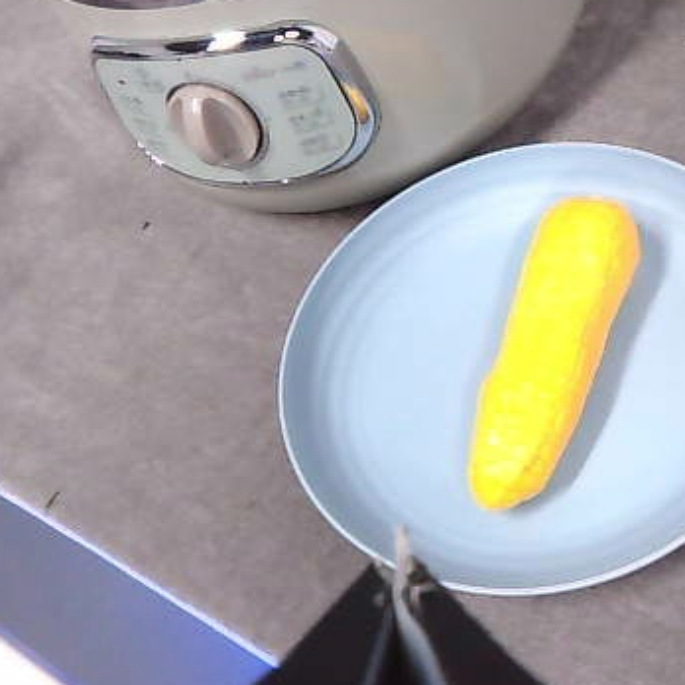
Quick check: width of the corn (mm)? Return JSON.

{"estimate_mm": 37}

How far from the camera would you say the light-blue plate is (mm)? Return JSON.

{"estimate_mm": 374}

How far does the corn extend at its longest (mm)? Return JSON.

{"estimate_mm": 127}

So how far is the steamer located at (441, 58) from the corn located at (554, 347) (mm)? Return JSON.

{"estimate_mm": 132}

